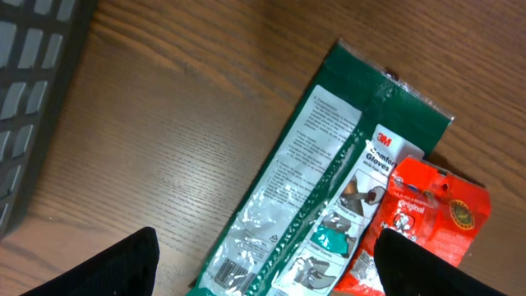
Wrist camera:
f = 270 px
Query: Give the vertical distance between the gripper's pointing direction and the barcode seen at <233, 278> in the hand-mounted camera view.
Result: down by 173 mm
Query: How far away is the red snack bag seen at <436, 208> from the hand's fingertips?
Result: ~225 mm
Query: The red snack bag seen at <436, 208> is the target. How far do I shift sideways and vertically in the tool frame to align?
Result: right by 162 mm, down by 89 mm
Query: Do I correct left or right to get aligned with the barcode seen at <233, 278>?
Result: left
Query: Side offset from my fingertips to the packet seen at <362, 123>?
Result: right by 92 mm
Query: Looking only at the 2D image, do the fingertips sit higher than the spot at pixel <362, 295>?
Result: yes
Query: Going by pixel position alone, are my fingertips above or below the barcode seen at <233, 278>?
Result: above
